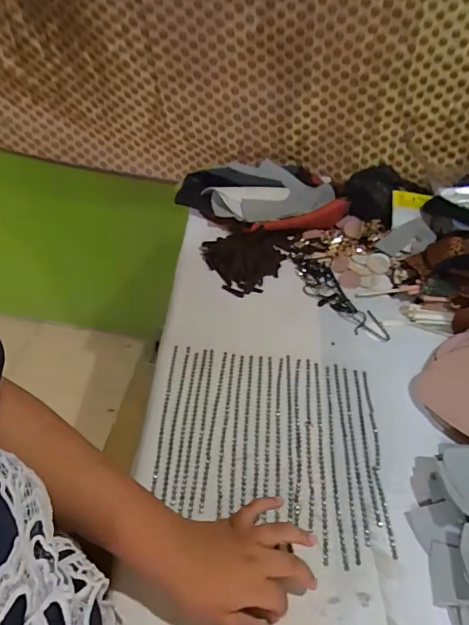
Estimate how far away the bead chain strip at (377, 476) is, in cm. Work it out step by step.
Endpoints: (363, 372), (393, 558)
Actual size ≈ 22.1 cm
Apparent size = √((393 - 363)² + (558 - 372)²) = 188 px
Focal length ≈ 410 px
Depth = focal length · actual size / apparent size = 410 · 22.1 / 188 = 48.2 cm
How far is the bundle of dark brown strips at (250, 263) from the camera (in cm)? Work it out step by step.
Endpoints: (200, 247), (289, 247)
Actual size ≈ 14.6 cm
Apparent size = 289 - 200 = 89 px
Depth = focal length · actual size / apparent size = 410 · 14.6 / 89 = 67.3 cm
